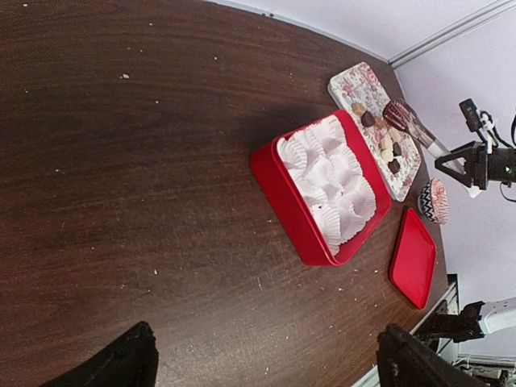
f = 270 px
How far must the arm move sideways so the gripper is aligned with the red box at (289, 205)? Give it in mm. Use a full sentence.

The horizontal offset in the image from the tool tip to the red box at (289, 205) is 26 millimetres to the right.

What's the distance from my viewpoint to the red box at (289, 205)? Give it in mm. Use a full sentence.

As far as I can tell, the red box at (289, 205) is 336 millimetres from the camera.

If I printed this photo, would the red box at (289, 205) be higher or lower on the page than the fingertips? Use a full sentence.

In the photo, the red box at (289, 205) appears higher than the fingertips.

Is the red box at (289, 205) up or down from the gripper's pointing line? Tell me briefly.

Go down.

